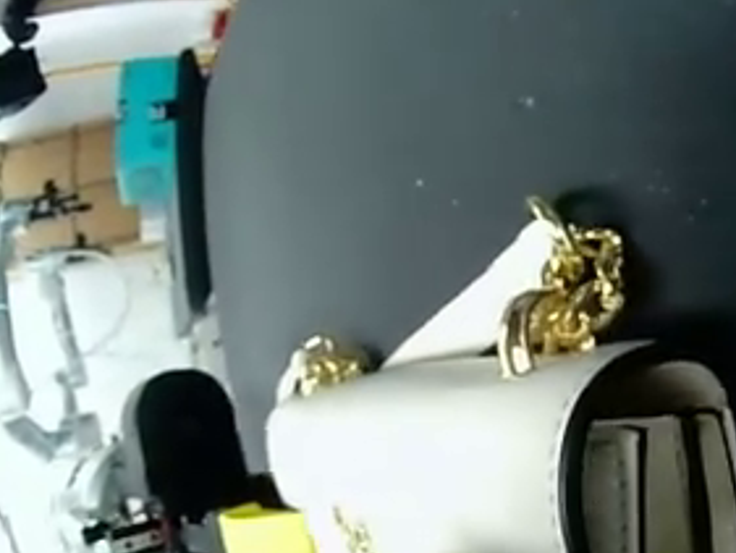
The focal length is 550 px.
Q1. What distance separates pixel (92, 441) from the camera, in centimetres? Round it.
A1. 172 cm

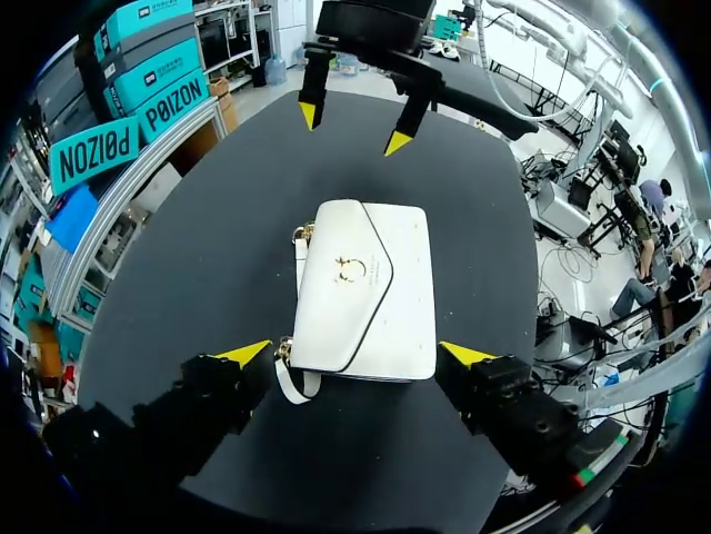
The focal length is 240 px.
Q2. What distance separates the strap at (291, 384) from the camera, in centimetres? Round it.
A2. 20 cm

